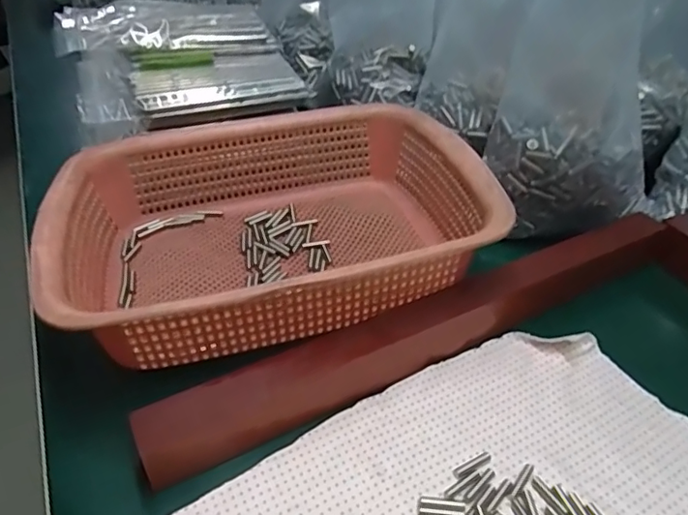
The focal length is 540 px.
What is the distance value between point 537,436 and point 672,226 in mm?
216

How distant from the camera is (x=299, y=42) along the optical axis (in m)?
0.66

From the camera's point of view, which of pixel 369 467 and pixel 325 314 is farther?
pixel 325 314

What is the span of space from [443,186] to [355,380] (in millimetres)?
175

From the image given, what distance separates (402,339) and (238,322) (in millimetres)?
98

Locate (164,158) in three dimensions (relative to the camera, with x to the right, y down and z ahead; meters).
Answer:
(-0.149, -0.082, 0.453)

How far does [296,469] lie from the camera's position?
0.30m

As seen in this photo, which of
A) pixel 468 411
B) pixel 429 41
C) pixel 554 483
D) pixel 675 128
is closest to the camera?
pixel 554 483

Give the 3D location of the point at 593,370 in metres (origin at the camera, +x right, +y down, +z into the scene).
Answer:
(0.161, 0.073, 0.352)

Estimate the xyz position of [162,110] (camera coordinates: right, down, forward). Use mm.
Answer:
(-150, -121, 448)

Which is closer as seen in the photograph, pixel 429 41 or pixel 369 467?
pixel 369 467

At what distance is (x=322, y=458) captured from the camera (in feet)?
0.99

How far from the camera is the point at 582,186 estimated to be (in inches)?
16.08

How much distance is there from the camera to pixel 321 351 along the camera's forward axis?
1.028ft

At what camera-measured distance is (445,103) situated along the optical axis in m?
0.50

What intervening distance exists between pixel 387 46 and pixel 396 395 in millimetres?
370

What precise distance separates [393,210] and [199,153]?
6.77 inches

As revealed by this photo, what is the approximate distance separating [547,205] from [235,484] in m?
0.30

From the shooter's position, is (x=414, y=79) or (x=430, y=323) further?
(x=414, y=79)

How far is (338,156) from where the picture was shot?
49.4 centimetres

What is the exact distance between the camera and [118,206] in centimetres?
45.1

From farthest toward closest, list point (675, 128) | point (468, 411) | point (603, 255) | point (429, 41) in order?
point (429, 41), point (675, 128), point (603, 255), point (468, 411)

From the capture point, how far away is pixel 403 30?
54.3cm
